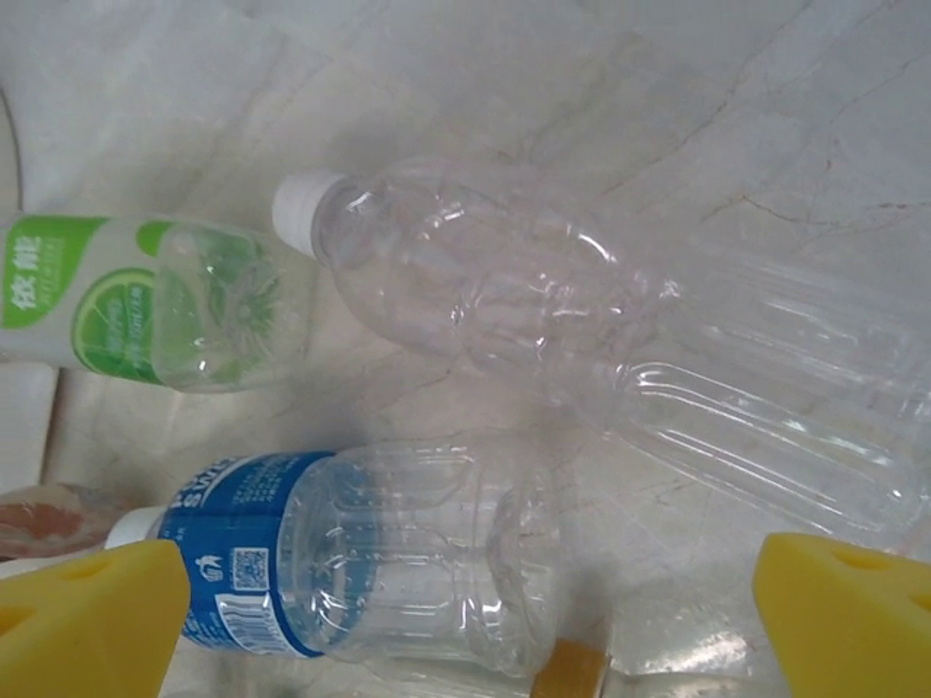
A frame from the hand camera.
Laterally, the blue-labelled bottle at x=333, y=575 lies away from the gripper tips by 42 millimetres to the left.
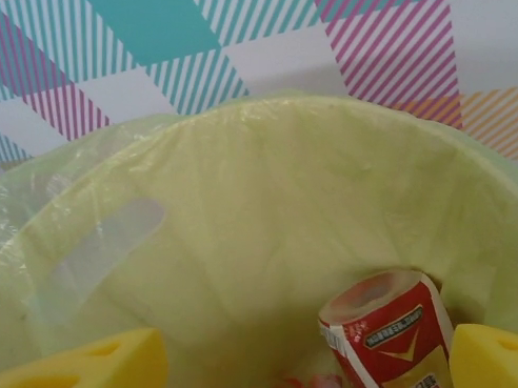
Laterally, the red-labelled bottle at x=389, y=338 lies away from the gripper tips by 45 millimetres to the right.
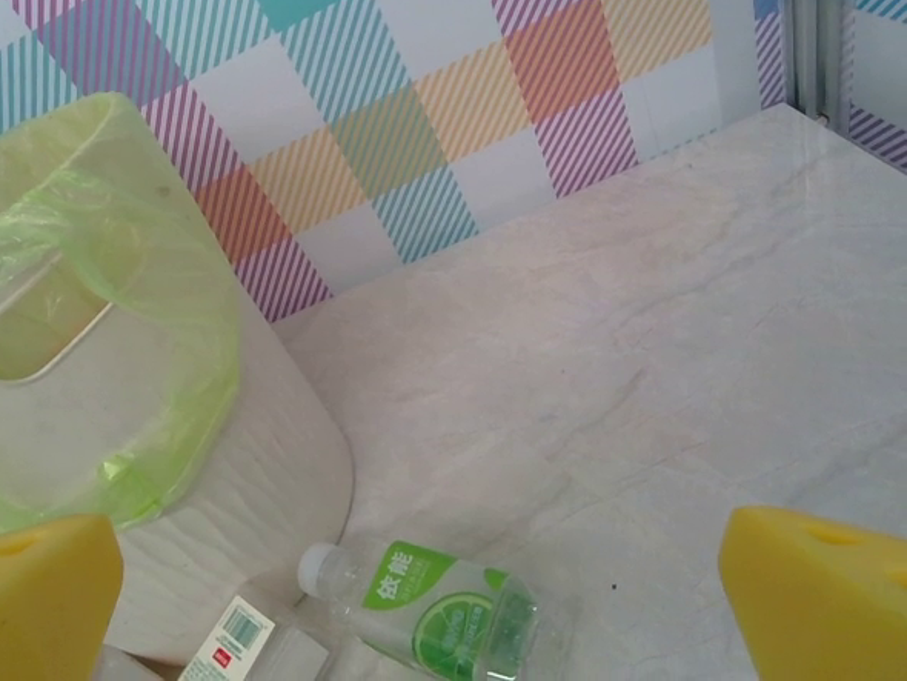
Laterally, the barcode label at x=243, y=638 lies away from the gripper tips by 91 millimetres to the left.
